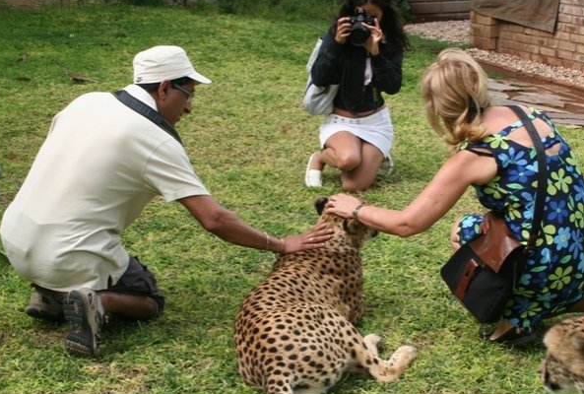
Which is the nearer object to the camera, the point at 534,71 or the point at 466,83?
the point at 466,83

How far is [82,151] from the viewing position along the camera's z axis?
406 centimetres

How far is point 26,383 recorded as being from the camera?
12.9 ft

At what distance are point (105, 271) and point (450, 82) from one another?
1.75m

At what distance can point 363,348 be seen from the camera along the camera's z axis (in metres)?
3.98

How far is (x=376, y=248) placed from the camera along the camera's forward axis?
550 centimetres

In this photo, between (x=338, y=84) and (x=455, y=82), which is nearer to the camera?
(x=455, y=82)

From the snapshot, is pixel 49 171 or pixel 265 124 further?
pixel 265 124

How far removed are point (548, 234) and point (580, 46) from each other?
743cm

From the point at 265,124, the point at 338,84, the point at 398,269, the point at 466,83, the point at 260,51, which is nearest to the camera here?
the point at 466,83

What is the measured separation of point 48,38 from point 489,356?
26.6ft

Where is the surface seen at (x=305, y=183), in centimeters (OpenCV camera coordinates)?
(10, -9, 664)

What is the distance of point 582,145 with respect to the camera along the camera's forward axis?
24.9 ft

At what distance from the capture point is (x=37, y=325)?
451 centimetres

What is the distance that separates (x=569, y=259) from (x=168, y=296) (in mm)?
2016

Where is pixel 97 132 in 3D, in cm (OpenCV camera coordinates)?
(-84, -28, 406)

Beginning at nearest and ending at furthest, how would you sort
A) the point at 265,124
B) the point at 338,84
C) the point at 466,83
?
1. the point at 466,83
2. the point at 338,84
3. the point at 265,124

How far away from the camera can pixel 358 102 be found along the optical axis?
6.64m

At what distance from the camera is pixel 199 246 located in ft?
18.2

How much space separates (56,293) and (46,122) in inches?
156

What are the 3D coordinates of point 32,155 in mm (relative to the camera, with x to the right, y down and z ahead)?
(-1986, -320, 7155)

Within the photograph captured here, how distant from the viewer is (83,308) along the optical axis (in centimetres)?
402

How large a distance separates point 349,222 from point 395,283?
60 centimetres
